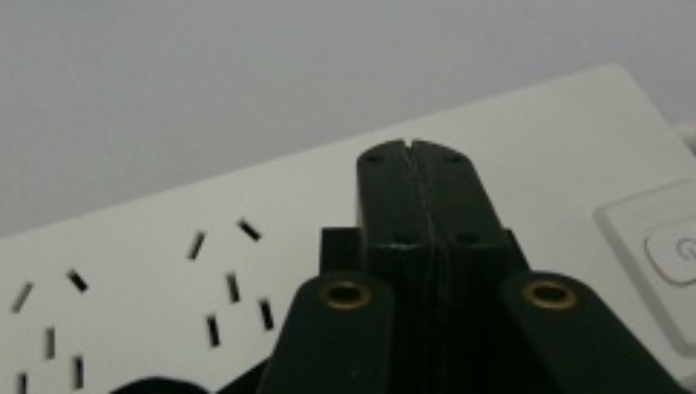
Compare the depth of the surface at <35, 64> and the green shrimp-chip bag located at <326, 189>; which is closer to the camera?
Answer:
no green shrimp-chip bag visible
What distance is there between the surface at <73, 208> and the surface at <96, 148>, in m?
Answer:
0.023 meters
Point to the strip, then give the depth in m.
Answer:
<102, 297>, 0.151 meters
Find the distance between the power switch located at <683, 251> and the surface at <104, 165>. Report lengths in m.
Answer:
0.168 meters
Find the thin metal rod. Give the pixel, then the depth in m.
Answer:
not in this picture
